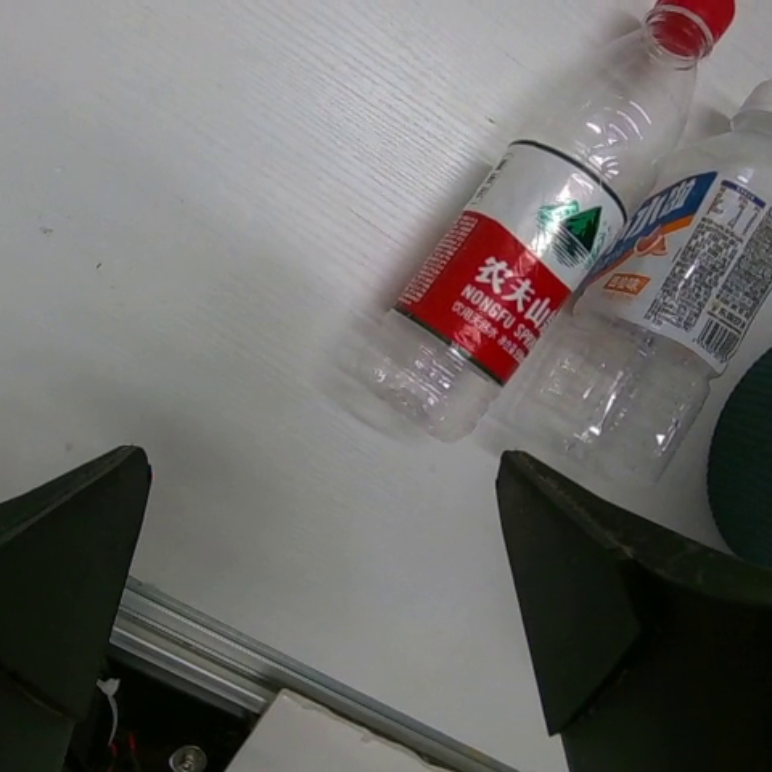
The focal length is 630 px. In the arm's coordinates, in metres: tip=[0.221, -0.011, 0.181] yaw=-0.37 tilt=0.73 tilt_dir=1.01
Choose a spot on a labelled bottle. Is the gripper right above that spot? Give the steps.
Labelled bottle: pixel (613, 393)
Going straight down, the gripper lands at: (279, 368)
Gap right in the image ~ 0.151 m
Gap up in the image ~ -0.009 m
Image right, in the arm's axes = (cos(yaw), sin(yaw)) = (cos(-0.37), sin(-0.37)) = (0.932, -0.362)
Image up, in the arm's axes = (-sin(yaw), cos(yaw)) = (0.362, 0.932)
Move = gap right * image right + gap up * image up = 0.151 * (0.932, -0.362) + (-0.009) * (0.362, 0.932) = (0.137, -0.063) m
Target = tip + move = (0.221, -0.011) + (0.137, -0.063) = (0.358, -0.074) m
Distance to move = sqrt(0.137**2 + (-0.063)**2) = 0.151 m
Lined up (within 0.02 m)? 0.151 >= 0.02, so no
